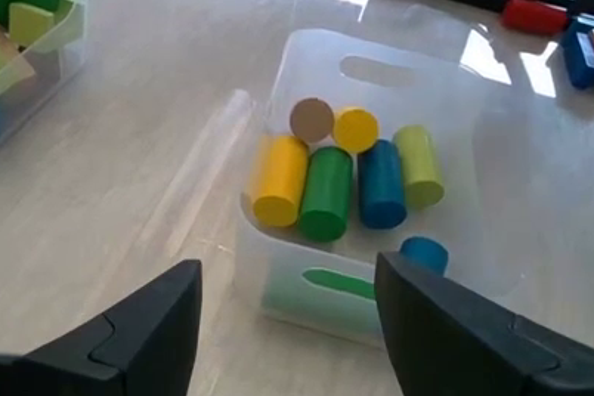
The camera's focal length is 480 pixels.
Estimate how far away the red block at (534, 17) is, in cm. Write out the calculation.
Actual size ≈ 7.0 cm
Endpoints: (504, 10), (564, 25)
Size in pixels = sqrt((564 - 504)^2 + (25 - 10)^2) = 62 px
Depth = focal length * actual size / size in pixels = 480 * 7.0 / 62 = 54.2 cm
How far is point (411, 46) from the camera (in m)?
0.506
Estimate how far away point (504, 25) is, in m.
0.562
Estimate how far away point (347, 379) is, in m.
0.262
